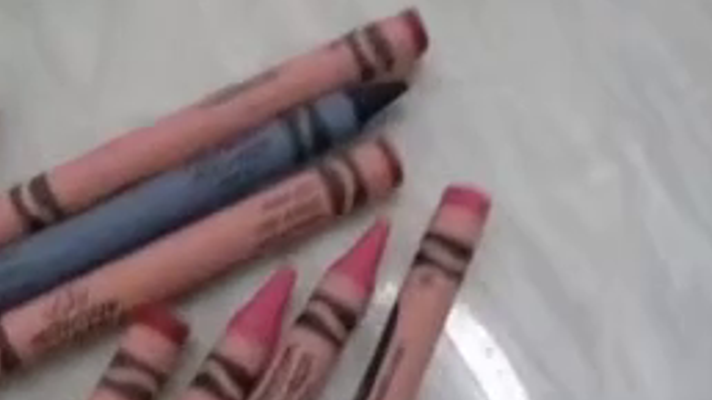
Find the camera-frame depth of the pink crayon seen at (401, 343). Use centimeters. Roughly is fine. It's roughly 13 cm from the lens.
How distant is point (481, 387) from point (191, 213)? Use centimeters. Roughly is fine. About 5 cm, straight-line.
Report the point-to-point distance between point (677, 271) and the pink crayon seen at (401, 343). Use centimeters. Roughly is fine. 4 cm
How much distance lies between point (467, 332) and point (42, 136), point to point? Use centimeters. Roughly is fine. Estimated: 8 cm.
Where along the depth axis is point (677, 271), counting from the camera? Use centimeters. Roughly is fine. Estimated at 14 cm.
